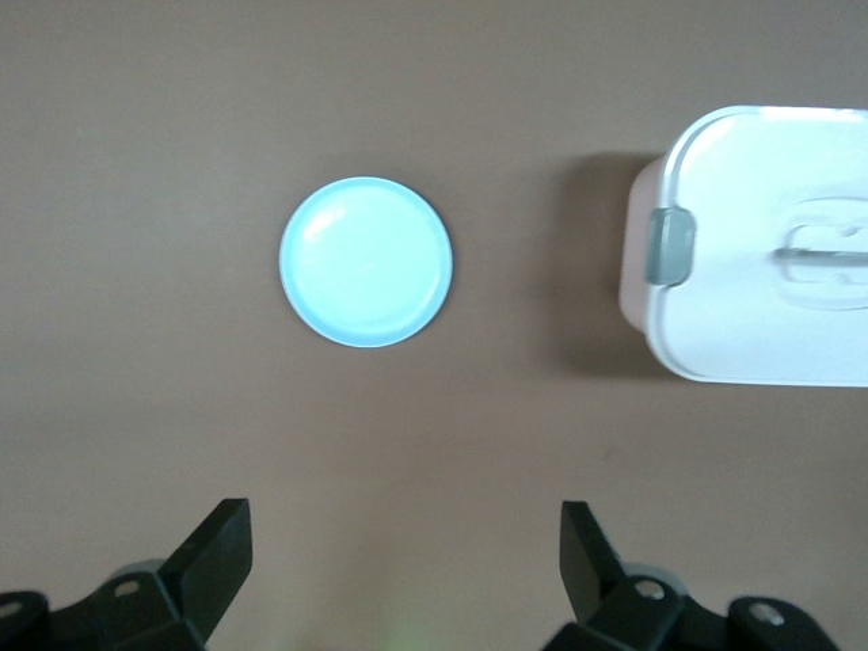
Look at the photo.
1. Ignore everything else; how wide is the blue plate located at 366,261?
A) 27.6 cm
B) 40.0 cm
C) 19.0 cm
C
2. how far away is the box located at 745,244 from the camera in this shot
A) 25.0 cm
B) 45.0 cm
B
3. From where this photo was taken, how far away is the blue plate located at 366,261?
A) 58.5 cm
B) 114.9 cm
A
